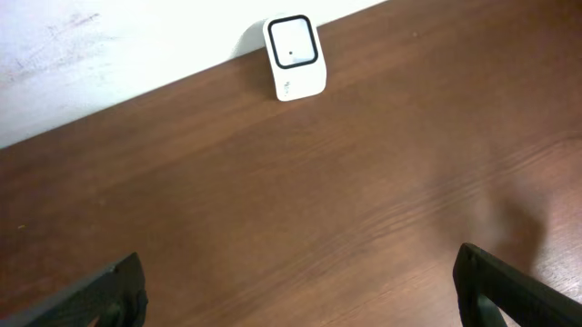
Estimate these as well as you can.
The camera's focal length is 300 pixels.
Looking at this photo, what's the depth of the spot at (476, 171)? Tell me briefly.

The spot at (476, 171) is at a depth of 49.2 centimetres.

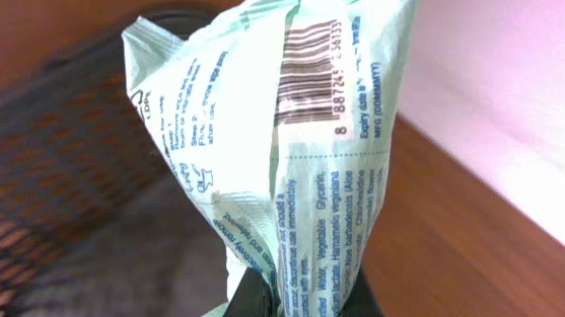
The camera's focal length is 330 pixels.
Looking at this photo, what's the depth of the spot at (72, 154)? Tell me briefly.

The spot at (72, 154) is at a depth of 37.6 centimetres.

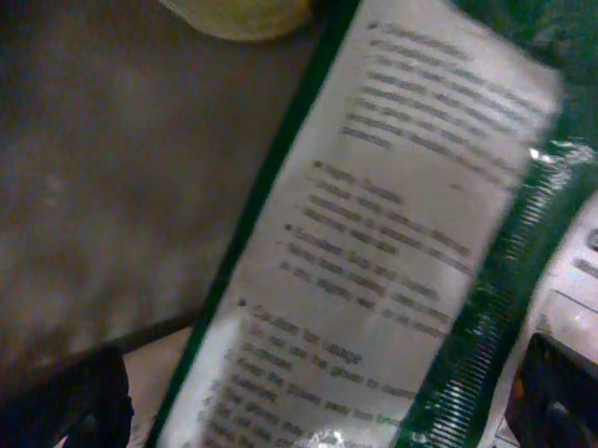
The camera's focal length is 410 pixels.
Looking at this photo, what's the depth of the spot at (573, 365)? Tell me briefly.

The spot at (573, 365) is at a depth of 7.2 centimetres.

